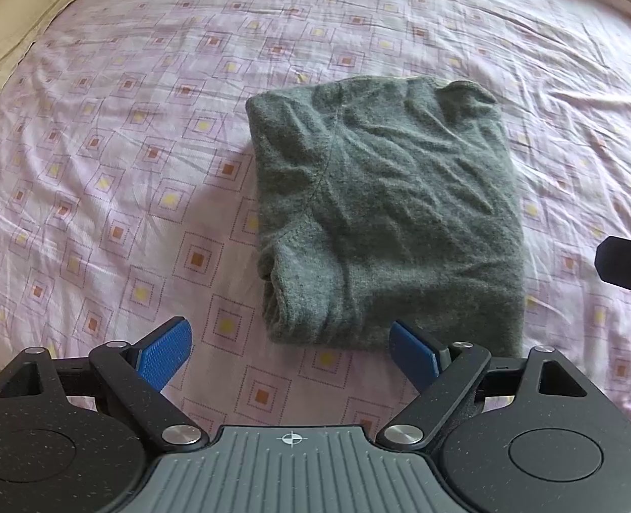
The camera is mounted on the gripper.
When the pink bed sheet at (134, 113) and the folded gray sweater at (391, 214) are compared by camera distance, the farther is the pink bed sheet.
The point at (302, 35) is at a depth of 15 inches.
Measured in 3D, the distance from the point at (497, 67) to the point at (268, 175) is 12 inches.
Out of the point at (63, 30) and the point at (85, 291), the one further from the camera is the point at (63, 30).
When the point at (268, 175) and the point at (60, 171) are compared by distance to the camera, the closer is the point at (268, 175).
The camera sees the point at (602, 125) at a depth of 14 inches.
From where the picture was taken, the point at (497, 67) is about 15 inches away.
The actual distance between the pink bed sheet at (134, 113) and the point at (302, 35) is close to 8 inches.
